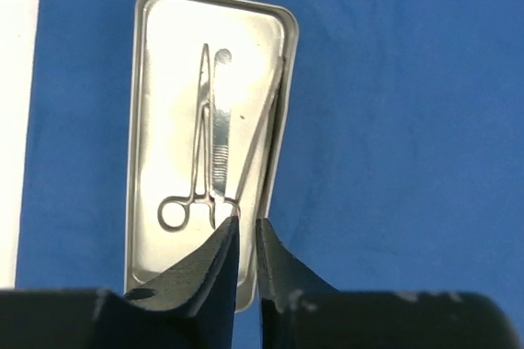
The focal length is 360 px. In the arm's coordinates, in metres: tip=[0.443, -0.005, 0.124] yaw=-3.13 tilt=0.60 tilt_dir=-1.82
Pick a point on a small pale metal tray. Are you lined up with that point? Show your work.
Small pale metal tray: pixel (204, 151)
Spot straight below the gripper: (230, 162)
Gap right in the picture ≈ -0.017 m
Gap up in the picture ≈ 0.008 m
Picture right, in the arm's axes = (cos(yaw), sin(yaw)) = (cos(-3.13), sin(-3.13)) = (-1.000, -0.012)
Picture up, in the arm's axes = (-sin(yaw), cos(yaw)) = (0.012, -1.000)
Move = gap right · picture right + gap up · picture up = -0.017 · (-1.000, -0.012) + 0.008 · (0.012, -1.000) = (0.017, -0.008) m
Target = tip + move = (0.443, -0.005) + (0.017, -0.008) = (0.460, -0.013) m
Length of the move = √(0.017² + (-0.008)²) = 0.019 m
Lined up (within 0.02 m)? 0.019 < 0.02, so yes
